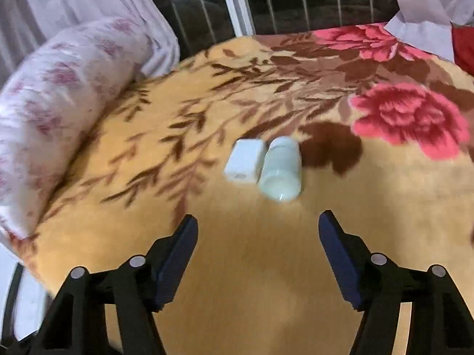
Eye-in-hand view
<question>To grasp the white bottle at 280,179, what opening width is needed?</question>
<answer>The real-world width of the white bottle at 280,179 is close to 3.9 centimeters.</answer>
